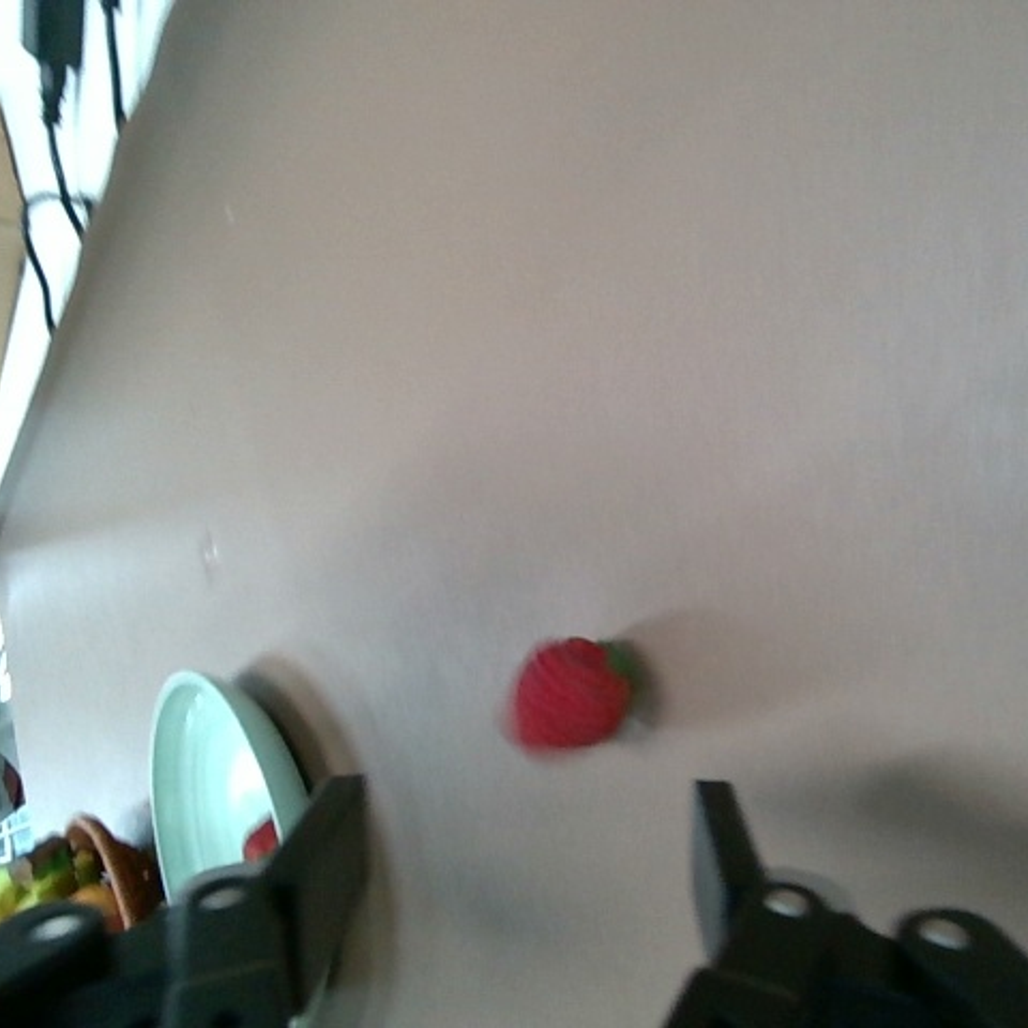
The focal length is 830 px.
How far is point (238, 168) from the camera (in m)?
0.407
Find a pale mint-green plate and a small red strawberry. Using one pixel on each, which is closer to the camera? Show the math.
Pale mint-green plate: at (223, 769), depth ≈ 46.3 cm
Small red strawberry: at (570, 701), depth ≈ 23.1 cm
Compare the depths: 23.1 < 46.3
Closer: small red strawberry
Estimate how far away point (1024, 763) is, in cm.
16.4
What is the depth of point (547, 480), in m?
0.261
